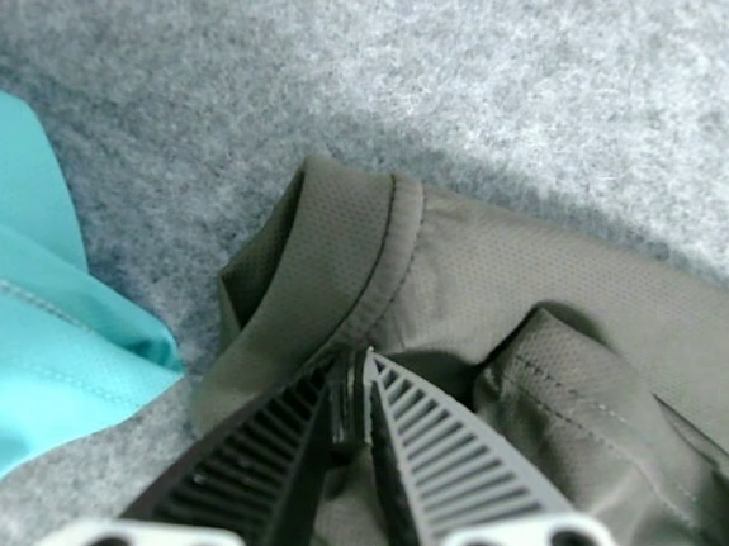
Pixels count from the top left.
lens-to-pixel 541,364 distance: 13.1 cm.
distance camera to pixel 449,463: 9.2 cm.
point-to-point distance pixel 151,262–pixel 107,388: 3.0 cm.
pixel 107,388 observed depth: 11.4 cm.
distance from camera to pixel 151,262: 13.0 cm.
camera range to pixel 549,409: 13.1 cm.
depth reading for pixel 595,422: 13.0 cm.
